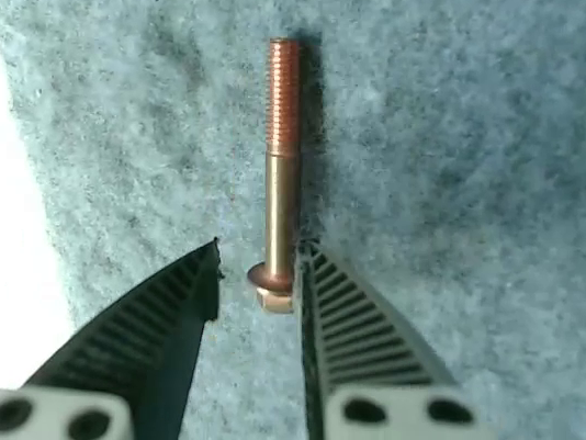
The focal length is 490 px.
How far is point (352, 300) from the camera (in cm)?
10.6
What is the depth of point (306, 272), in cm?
11.8
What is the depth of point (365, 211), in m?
0.133
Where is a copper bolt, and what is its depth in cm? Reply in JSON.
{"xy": [280, 166], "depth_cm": 13.3}
